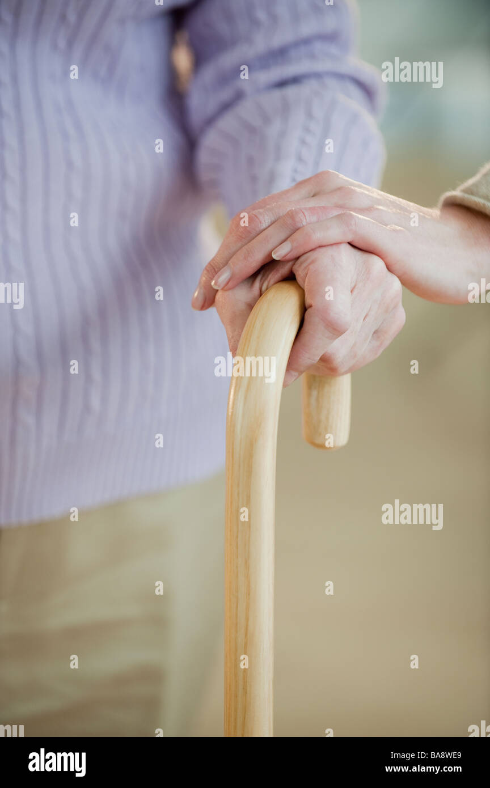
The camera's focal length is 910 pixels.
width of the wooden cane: 2.1 centimeters.
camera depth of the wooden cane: 43.7 centimeters.
